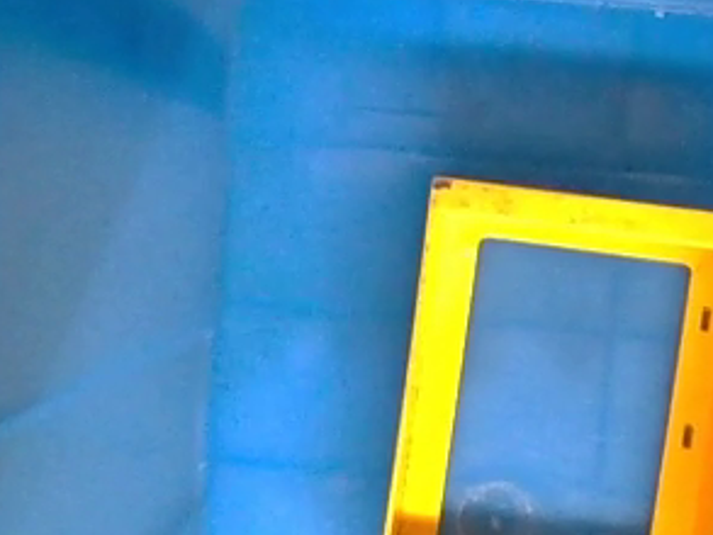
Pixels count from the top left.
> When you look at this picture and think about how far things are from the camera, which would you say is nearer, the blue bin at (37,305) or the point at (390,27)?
The blue bin at (37,305)
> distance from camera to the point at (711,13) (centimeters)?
18.6 cm
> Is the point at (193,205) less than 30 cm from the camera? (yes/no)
Yes
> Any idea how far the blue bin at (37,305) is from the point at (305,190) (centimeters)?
8.2 cm
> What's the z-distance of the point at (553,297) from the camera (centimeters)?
19.5 cm
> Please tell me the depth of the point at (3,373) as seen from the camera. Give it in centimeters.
12.0 cm
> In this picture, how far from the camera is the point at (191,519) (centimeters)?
20.2 cm
